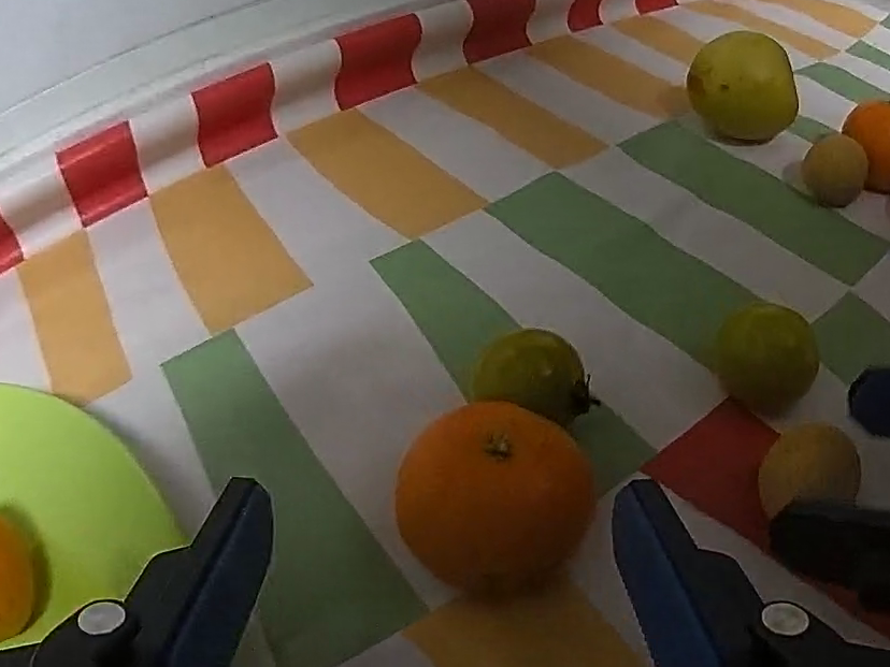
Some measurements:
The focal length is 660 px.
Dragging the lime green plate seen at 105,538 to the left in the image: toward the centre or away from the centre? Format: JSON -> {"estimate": "away from the centre"}
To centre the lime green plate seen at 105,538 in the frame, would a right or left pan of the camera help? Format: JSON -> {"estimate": "left"}
